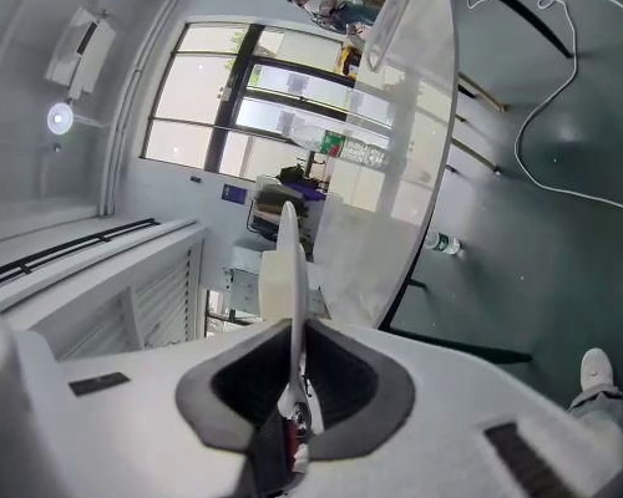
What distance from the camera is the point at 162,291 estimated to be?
8.770 ft

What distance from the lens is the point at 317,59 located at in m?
2.785

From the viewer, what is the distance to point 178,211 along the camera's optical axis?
3.210m

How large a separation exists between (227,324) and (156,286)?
88.53 inches

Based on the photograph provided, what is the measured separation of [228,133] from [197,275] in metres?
3.027

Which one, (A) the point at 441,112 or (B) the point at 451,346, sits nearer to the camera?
(A) the point at 441,112

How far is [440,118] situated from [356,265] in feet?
1.022

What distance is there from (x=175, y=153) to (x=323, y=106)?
3273 mm

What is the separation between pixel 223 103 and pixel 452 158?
4.062 metres

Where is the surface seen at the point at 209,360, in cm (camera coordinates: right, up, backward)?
(-3.9, -4.5, -6.3)

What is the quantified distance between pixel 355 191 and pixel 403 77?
11.90 inches

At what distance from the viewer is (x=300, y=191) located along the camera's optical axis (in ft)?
10.227

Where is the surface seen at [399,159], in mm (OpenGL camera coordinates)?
(160, 155, -299)

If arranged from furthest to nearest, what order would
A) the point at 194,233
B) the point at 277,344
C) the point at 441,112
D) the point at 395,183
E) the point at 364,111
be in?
the point at 194,233 → the point at 364,111 → the point at 395,183 → the point at 441,112 → the point at 277,344

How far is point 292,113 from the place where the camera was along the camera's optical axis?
10.523 ft

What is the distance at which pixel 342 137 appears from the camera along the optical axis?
1.434ft

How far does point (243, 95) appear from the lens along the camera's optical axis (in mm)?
2940

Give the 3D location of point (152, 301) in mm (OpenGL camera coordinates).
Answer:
(-2530, -927, -2425)

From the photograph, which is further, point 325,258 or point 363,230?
point 325,258

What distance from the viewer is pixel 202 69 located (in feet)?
8.403

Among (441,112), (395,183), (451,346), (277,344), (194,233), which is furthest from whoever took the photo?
(194,233)

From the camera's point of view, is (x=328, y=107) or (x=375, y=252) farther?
(x=328, y=107)

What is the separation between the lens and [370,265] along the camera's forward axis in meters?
0.353
